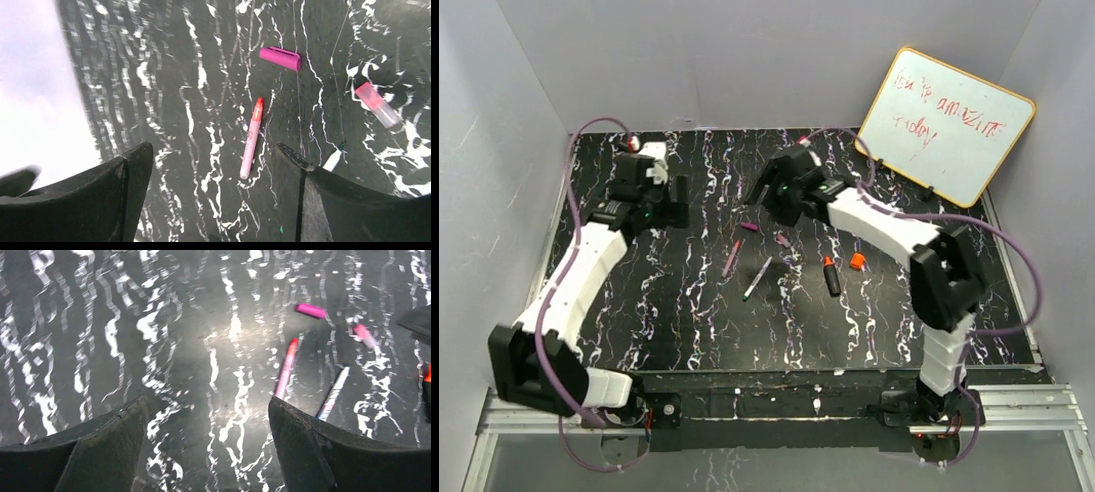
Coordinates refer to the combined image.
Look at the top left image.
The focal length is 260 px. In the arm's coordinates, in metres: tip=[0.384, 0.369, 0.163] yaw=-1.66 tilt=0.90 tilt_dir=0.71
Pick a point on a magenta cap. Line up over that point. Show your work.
Magenta cap: pixel (279, 58)
Spot straight below the gripper: (308, 105)
Error right in the picture ≈ -0.026 m
Error up in the picture ≈ 0.043 m
Picture right, in the arm's axes = (cos(yaw), sin(yaw)) = (cos(-1.66), sin(-1.66)) = (-0.089, -0.996)
Picture up, in the arm's axes = (-sin(yaw), cos(yaw)) = (0.996, -0.089)
Move = error right × picture right + error up × picture up = -0.026 × (-0.089, -0.996) + 0.043 × (0.996, -0.089) = (0.045, 0.022) m
Target = tip + move = (0.384, 0.369) + (0.045, 0.022) = (0.429, 0.391) m
Length of the move = √(0.045² + 0.022²) = 0.050 m
Lined up already (within 0.02 m)? 0.050 ≥ 0.02, so no
